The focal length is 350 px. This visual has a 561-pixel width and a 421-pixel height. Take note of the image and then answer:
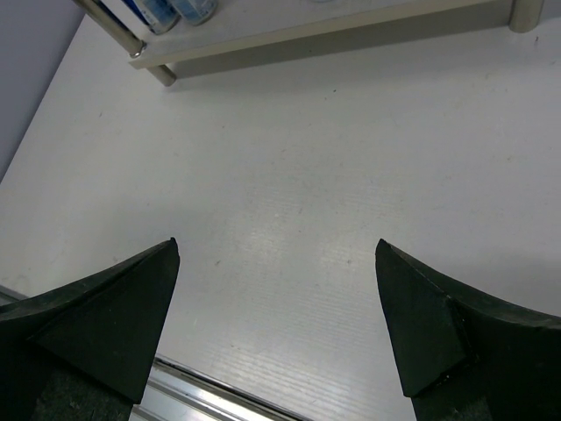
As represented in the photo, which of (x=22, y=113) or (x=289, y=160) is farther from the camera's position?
(x=22, y=113)

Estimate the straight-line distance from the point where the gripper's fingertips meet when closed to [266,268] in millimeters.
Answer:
207

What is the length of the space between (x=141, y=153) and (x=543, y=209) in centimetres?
48.1

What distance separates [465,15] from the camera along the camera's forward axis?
354 millimetres

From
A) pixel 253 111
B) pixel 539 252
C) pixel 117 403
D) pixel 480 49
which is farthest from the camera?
pixel 253 111

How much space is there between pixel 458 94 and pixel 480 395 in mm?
325

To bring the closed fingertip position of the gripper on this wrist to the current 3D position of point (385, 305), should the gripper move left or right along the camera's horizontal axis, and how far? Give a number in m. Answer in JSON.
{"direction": "right", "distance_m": 0.043}

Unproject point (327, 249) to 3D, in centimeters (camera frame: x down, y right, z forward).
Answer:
(3.9, 3.8, 33.1)

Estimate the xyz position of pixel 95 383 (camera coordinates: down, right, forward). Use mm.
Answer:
(46, -50, 89)

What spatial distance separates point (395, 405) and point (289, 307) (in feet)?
0.39

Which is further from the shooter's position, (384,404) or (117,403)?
(384,404)

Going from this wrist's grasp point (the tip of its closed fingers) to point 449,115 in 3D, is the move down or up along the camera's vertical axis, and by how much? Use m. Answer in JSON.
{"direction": "up", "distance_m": 0.107}

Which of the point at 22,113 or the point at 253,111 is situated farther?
the point at 22,113

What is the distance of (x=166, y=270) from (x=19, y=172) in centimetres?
67.5

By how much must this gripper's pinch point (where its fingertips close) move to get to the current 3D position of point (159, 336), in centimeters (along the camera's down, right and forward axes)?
(3.0, -4.4, -1.8)

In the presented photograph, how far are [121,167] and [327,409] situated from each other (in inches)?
16.73

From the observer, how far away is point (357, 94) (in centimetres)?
37.7

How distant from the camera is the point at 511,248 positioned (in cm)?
26.8

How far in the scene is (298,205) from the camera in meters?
0.36

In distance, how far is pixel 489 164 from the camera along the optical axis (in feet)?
0.97

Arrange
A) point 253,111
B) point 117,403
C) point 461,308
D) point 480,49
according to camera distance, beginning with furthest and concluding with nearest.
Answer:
point 253,111 → point 480,49 → point 117,403 → point 461,308

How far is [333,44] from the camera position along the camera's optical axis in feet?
1.36

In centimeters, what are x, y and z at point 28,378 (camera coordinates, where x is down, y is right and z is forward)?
(3.3, -5.1, 6.7)

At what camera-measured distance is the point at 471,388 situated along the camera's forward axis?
7.1cm

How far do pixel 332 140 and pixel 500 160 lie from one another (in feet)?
0.52

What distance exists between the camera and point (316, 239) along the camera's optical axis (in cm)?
33.9

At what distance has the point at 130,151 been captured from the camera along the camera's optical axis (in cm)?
51.3
